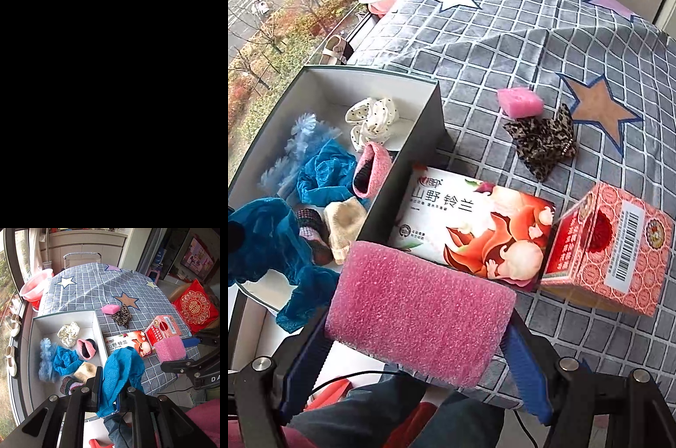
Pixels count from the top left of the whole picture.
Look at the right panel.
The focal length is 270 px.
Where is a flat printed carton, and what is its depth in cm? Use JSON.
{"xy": [474, 224], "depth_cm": 24.8}
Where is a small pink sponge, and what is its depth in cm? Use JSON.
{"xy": [520, 103], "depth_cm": 27.3}
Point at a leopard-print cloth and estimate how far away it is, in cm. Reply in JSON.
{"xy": [544, 143], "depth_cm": 29.6}
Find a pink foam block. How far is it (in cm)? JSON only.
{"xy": [419, 307], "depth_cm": 9.8}
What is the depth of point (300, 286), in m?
0.142
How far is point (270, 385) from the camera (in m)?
0.066
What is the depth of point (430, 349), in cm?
9.6
